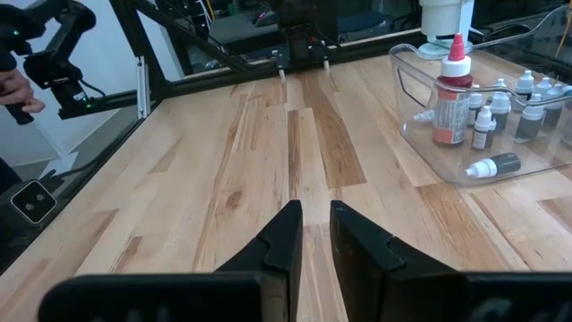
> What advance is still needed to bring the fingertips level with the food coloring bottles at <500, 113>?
About 235 mm.
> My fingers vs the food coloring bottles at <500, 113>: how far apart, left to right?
236 mm right.
